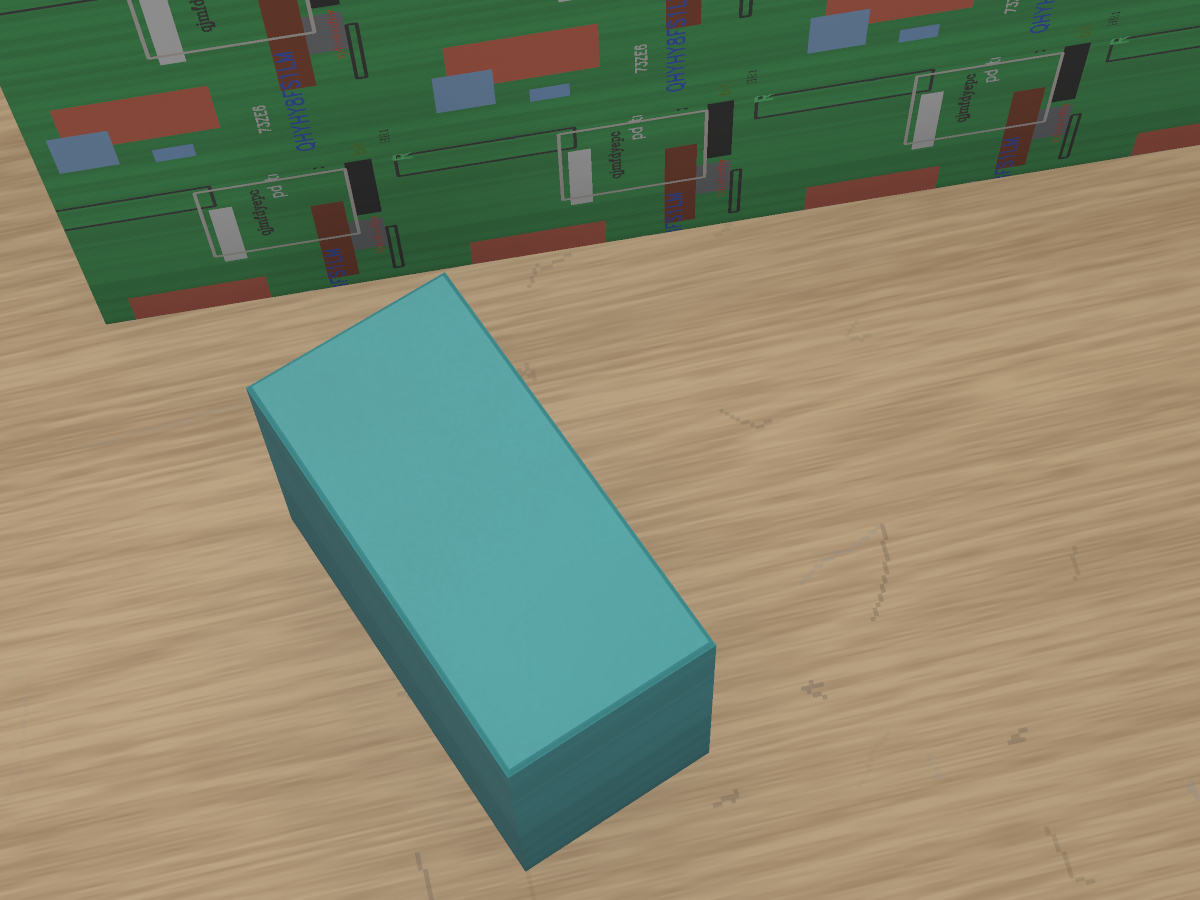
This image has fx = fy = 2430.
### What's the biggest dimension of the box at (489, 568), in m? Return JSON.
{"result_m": 0.090}

